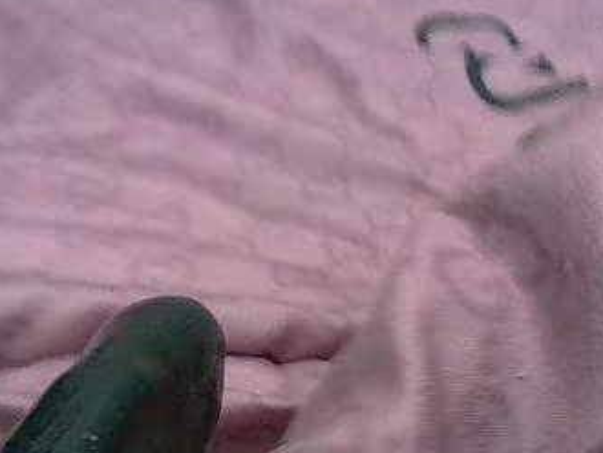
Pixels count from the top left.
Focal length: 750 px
farther from viewpoint the spot at 340,48 vs the spot at 86,304: The spot at 340,48
distant one of the spot at 97,26, the spot at 382,106: The spot at 97,26
distance from the spot at 455,13 to the spot at 340,48: 6cm
Euclidean distance the spot at 331,134 to the spot at 382,106: 3cm
deeper of the spot at 331,134 and the spot at 455,13: The spot at 455,13
Euclidean the spot at 86,304–the spot at 6,174: 8cm
the spot at 6,174 depth estimate: 25cm
